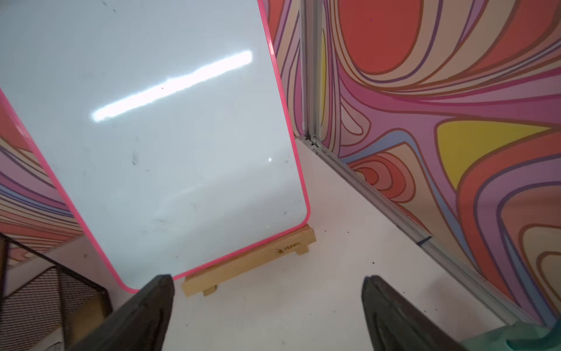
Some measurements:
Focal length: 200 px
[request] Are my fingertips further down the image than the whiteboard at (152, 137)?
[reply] Yes
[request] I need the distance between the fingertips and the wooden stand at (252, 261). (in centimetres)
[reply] 20.5cm
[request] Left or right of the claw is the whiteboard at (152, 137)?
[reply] Left
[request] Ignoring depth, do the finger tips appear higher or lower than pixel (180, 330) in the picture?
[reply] Higher
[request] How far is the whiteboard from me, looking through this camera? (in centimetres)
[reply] 23.4cm
